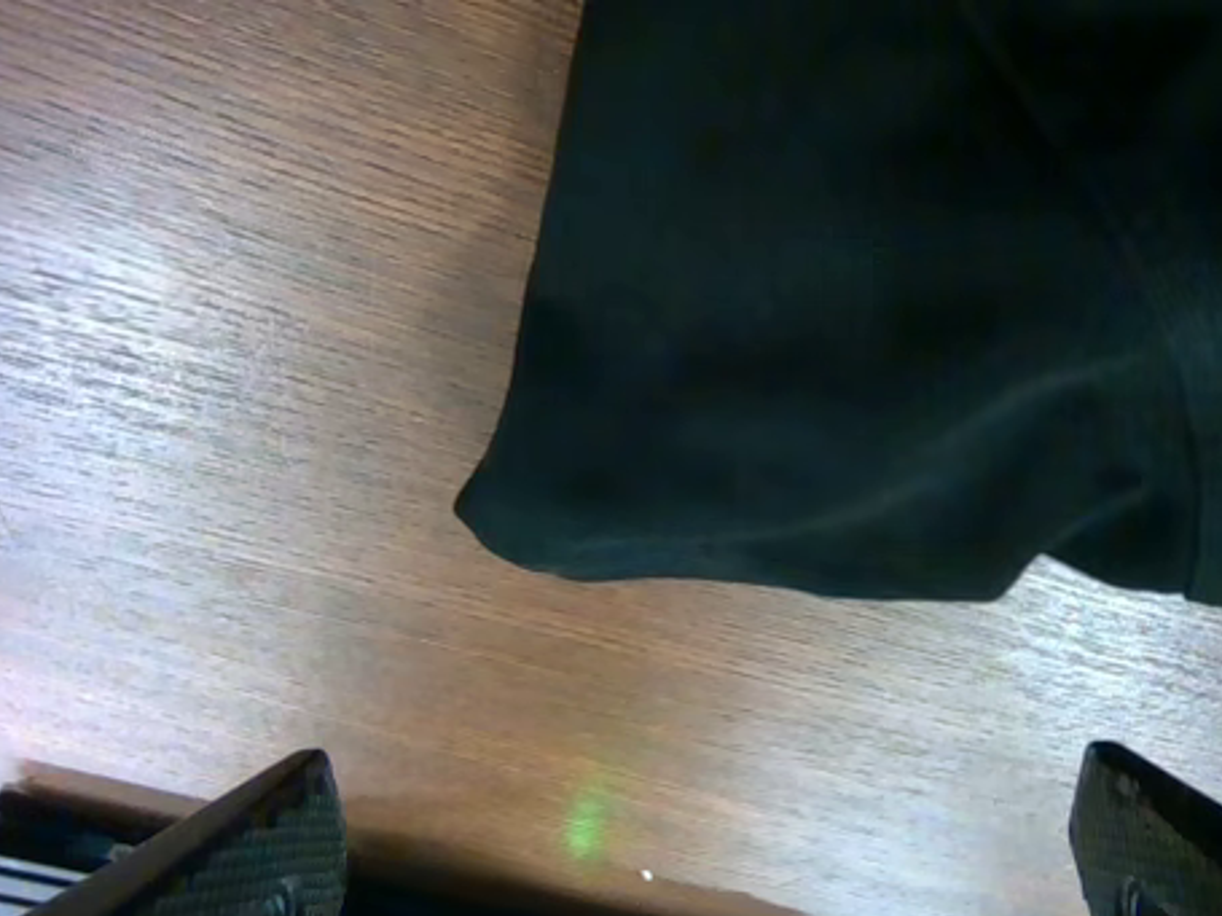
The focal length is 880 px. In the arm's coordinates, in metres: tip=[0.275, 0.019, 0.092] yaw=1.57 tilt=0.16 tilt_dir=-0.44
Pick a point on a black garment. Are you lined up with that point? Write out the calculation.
Black garment: pixel (1029, 278)
Going straight down, the gripper lands at: (739, 449)
Offset right in the image ≈ 0.039 m
Offset up in the image ≈ 0.038 m
Image right, in the arm's axes = (cos(yaw), sin(yaw)) = (cos(1.57), sin(1.57)) = (0.001, 1.000)
Image up, in the arm's axes = (-sin(yaw), cos(yaw)) = (-1.000, 0.001)
Move = offset right · image right + offset up · image up = 0.039 · (0.001, 1.000) + 0.038 · (-1.000, 0.001) = (-0.038, 0.039) m
New position = tip + move = (0.275, 0.019) + (-0.038, 0.039) = (0.237, 0.058) m
Length of the move = √((-0.038)² + 0.039²) = 0.054 m
Lined up (within 0.02 m)? 0.054 ≥ 0.02, so no
